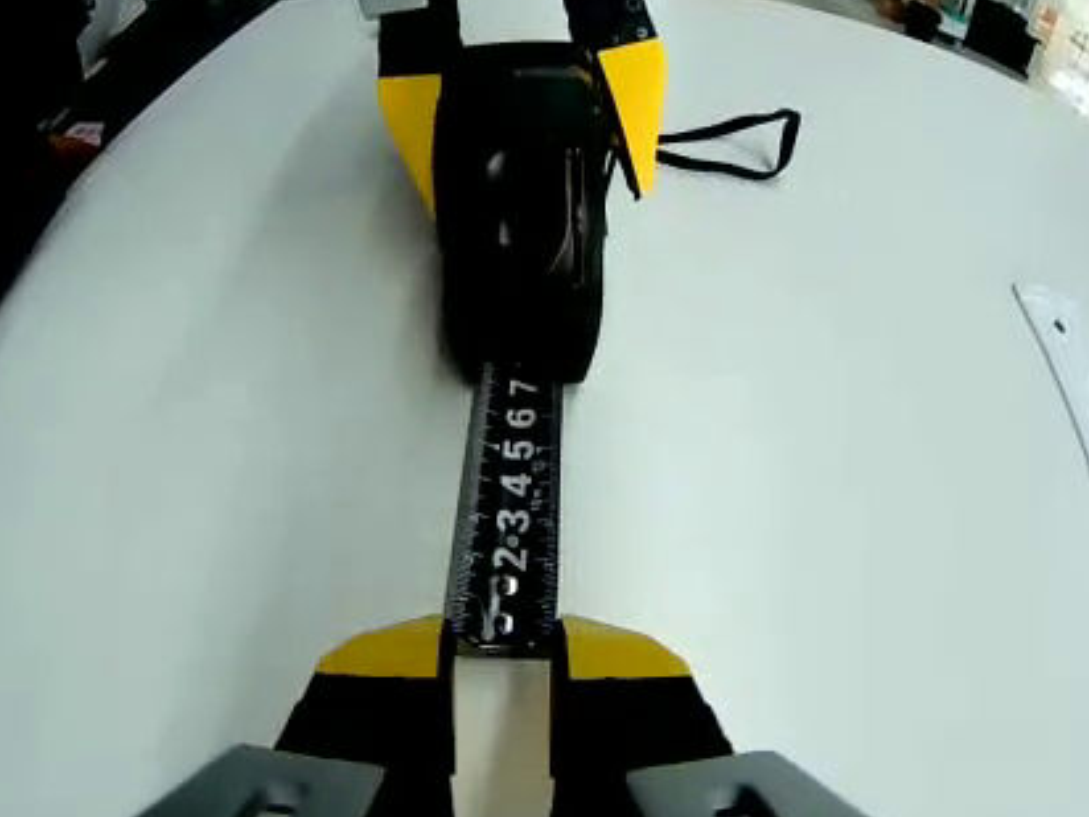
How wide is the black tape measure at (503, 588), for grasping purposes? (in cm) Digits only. 2.4
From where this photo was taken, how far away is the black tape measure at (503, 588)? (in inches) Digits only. 4.8
